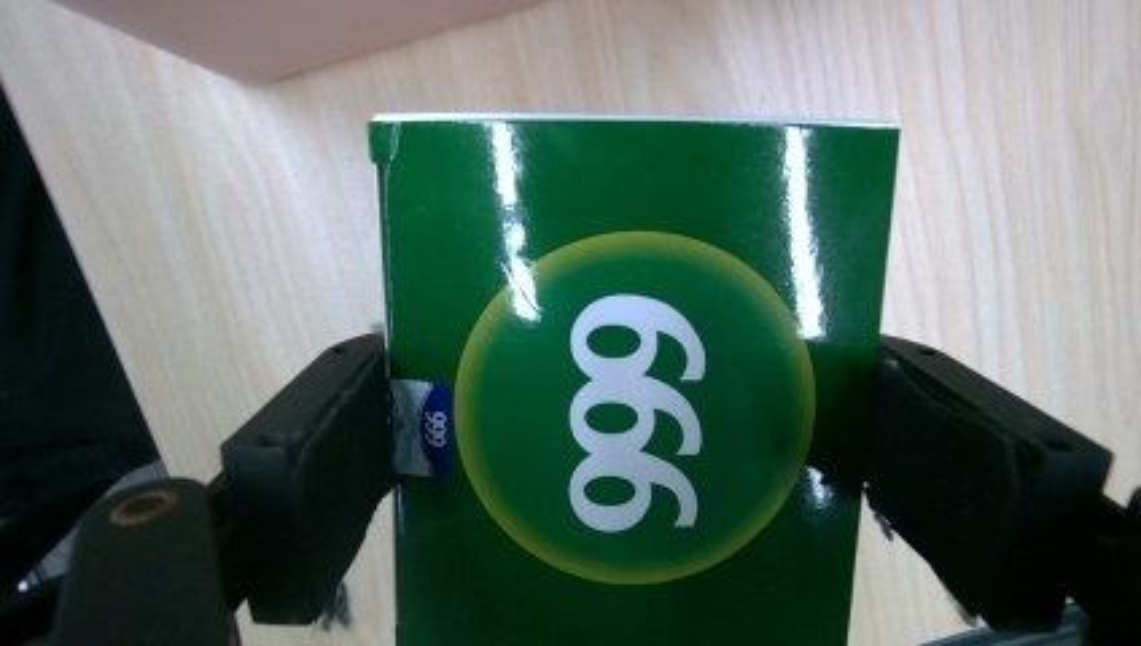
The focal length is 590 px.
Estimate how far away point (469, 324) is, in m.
0.085
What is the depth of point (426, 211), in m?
0.082
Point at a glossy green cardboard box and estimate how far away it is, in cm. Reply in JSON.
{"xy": [636, 259], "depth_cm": 8.2}
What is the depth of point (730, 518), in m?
0.088
